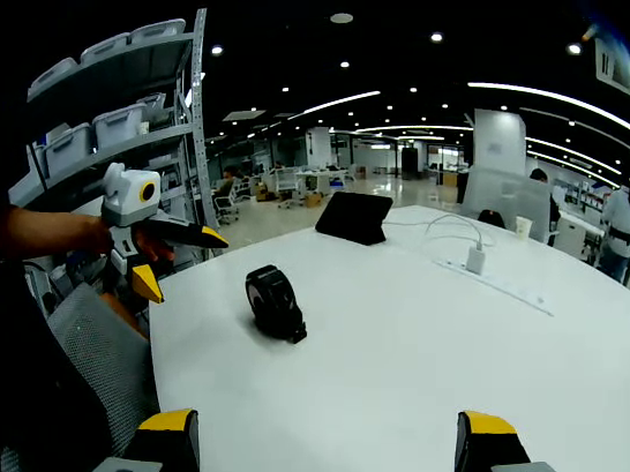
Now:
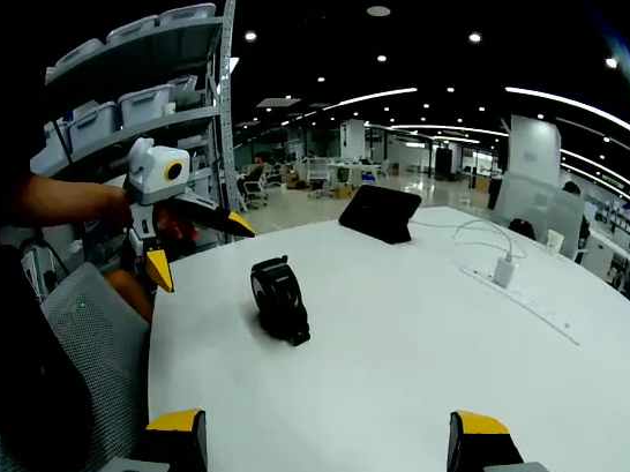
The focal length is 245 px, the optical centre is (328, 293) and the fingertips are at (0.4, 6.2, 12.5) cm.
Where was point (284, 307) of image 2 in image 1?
[281, 310]
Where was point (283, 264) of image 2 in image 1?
[275, 270]
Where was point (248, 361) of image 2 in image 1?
[247, 365]
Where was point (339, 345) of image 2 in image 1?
[333, 345]
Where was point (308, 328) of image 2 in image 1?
[304, 326]
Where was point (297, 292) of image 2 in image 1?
[291, 295]
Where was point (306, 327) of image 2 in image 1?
[302, 325]
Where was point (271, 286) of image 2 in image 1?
[268, 291]
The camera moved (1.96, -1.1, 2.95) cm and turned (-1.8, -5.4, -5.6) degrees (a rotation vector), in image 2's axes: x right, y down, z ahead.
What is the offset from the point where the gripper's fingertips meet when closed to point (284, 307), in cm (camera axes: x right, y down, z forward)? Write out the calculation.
In image 1: (281, 310)
Lens distortion: small
With the camera's turn undone = (281, 310) rotated by (1.8, 5.4, 5.6) degrees = (304, 299)
Shift in x = 304 − 284 = 20 px
Pixels from centre = 304 − 328 = -24 px
Depth = (focal length × move right − pixels from centre × move ahead) / shift = (245 × 1.96 − (-24) × 2.95) / 20 = (480.2 − (-70.8)) / 20 = 551 / 20 = 27.6 cm
Right of the camera = (x − centre x) × depth / focal length = (284 − 328) × 27.6 / 245 = -5.0 cm
Down from the camera = (y − centre y) × depth / focal length = (307 − 293) × 27.6 / 245 = 1.6 cm
Offset = (right, down, depth) − fingertips = (-5.0, 1.6, 27.6) − (0.4, 6.2, 12.5) = (-5.4, -4.6, 15.1) cm
If I closed now, would that point be between the fingertips? no
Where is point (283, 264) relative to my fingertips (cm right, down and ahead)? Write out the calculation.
In image 1: (275, 270)
Lens distortion: small
With the camera's turn undone = (275, 270) rotated by (1.8, 5.4, 5.6) degrees = (301, 259)
Shift in x = 301 − 283 = 18 px
Pixels from centre = 301 − 328 = -27 px
Depth = (focal length × move right − pixels from centre × move ahead) / shift = (245 × 1.96 − (-27) × 2.95) / 18 = (480.2 − (-79.65)) / 18 = 559.85 / 18 = 31.1 cm
Right of the camera ≈ -5.9 cm
Down from the camera ≈ -3.7 cm
Offset = (right, down, depth) − fingertips = (-5.9, -3.7, 31.1) − (0.4, 6.2, 12.5) = (-6.3, -9.9, 18.6) cm
If I closed now, would that point be between the fingertips? no
